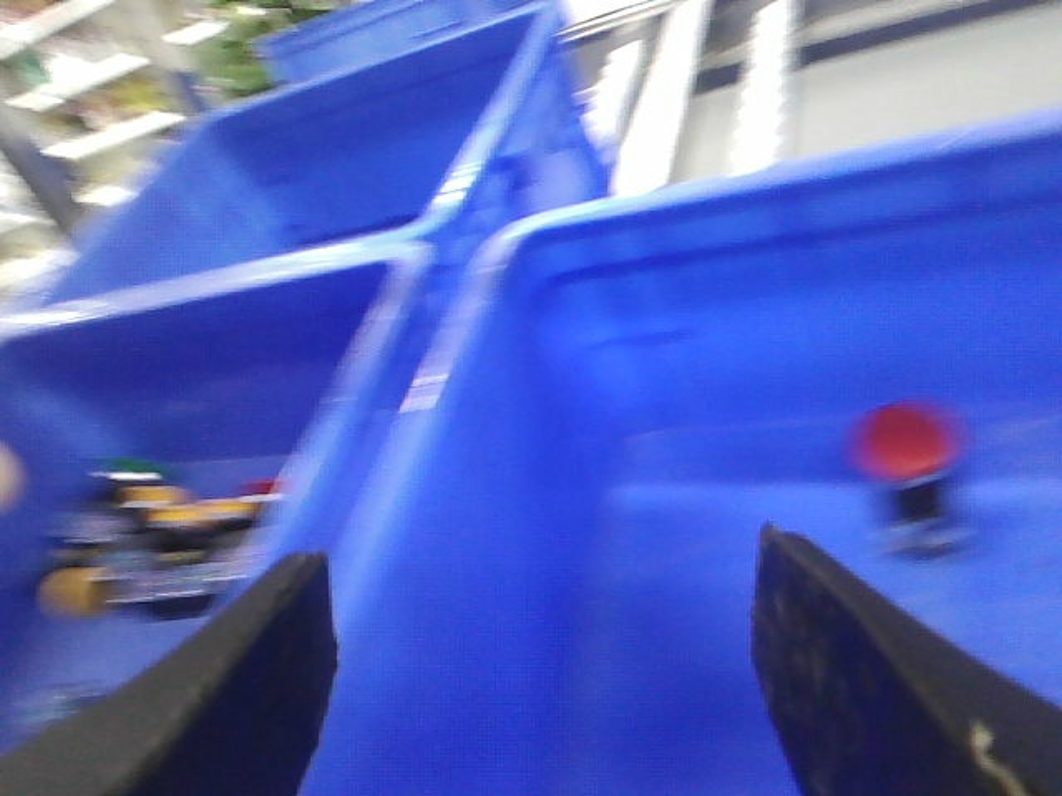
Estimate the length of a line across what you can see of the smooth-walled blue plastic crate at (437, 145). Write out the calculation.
True span ≈ 44.7 cm
Edge pixels: (54, 286), (576, 108)
Span in the image = √((576 - 54)² + (286 - 108)²) = 552 px
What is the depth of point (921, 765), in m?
0.072
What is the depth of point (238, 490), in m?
0.619
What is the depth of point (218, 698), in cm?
8.0
